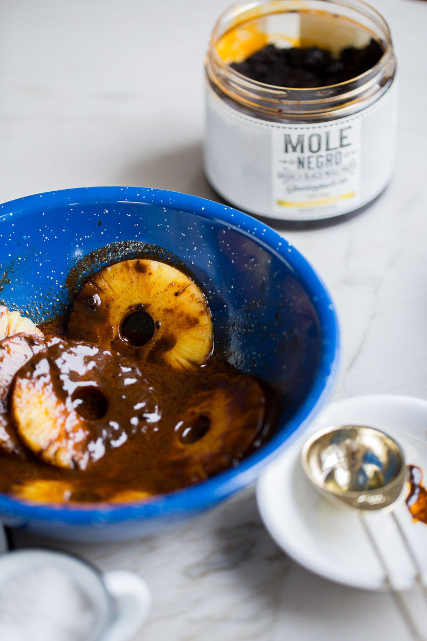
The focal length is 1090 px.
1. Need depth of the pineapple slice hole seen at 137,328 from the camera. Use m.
Around 0.623 meters.
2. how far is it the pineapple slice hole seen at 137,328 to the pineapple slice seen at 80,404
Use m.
Around 0.067 meters, point to point.
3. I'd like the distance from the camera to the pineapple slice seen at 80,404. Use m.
I'd estimate 0.576 meters.
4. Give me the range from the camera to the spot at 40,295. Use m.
That's 0.626 meters.
